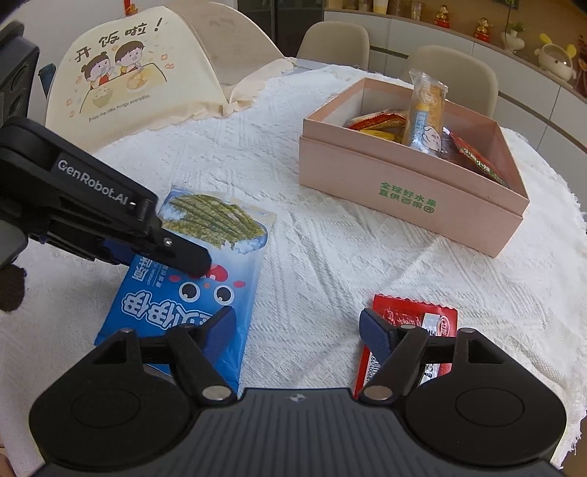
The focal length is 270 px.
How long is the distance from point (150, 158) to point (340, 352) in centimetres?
31.4

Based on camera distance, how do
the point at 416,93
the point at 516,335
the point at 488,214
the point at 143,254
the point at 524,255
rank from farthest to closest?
the point at 416,93
the point at 524,255
the point at 488,214
the point at 516,335
the point at 143,254

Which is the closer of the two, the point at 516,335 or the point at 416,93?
the point at 516,335

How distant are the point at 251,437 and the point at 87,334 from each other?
0.18m

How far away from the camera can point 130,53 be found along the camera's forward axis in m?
0.31

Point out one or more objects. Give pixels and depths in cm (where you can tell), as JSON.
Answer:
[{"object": "cream cartoon-printed bag", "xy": [121, 81], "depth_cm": 32.2}, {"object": "pink box", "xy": [404, 191], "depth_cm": 20.5}, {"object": "table", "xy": [330, 257], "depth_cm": 20.0}, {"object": "red snack packet", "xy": [415, 323]}]

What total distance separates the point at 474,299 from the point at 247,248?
6.72 inches

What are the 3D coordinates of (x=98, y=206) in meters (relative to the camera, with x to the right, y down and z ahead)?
(-0.072, -0.015, 0.079)

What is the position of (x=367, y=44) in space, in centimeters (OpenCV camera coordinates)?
(34.1, -98.1, 101.5)

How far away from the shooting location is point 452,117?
0.957 ft

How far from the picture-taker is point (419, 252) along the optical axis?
0.20 m

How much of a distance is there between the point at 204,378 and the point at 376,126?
0.30 m

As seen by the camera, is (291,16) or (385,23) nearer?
(385,23)

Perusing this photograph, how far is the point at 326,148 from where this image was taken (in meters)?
0.21

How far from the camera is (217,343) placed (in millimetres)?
103

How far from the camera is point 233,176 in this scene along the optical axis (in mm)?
266

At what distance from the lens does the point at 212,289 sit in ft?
0.51

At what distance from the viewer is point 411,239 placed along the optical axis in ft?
0.70
